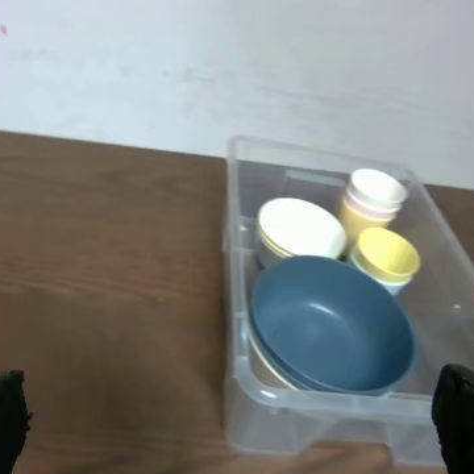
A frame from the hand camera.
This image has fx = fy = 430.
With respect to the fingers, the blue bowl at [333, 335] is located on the right.
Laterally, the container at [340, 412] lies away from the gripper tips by 86 mm right.
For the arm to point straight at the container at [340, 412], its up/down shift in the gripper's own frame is 175 mm down.
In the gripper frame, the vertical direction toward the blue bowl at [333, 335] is down.
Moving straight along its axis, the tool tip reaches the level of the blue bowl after 309 mm.
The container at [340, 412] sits 306 mm from the camera.
